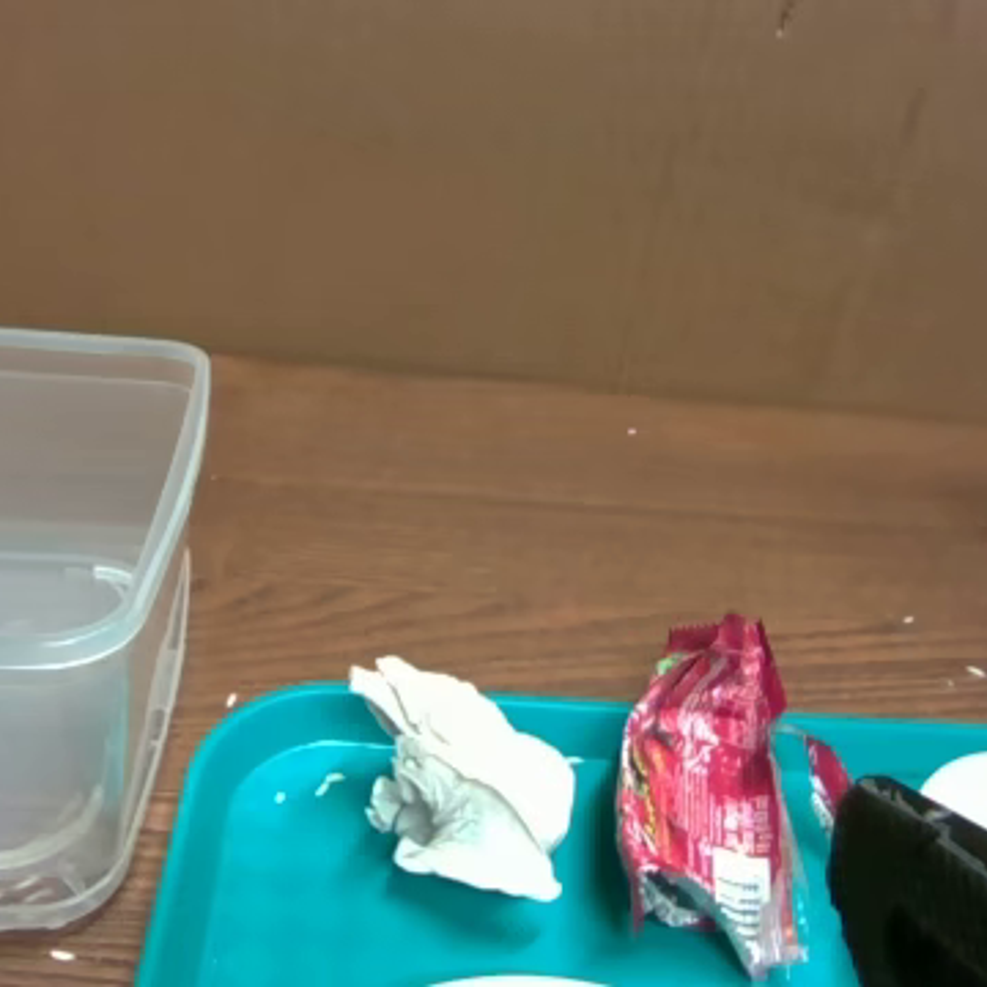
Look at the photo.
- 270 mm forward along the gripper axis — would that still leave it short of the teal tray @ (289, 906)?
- No.
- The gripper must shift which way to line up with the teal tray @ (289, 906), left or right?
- Left.
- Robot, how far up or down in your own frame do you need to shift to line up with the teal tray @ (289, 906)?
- 151 mm down.
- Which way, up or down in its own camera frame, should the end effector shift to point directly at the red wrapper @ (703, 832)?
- Down.
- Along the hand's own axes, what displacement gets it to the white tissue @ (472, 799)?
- 18 mm to the right; 121 mm down; 123 mm forward.
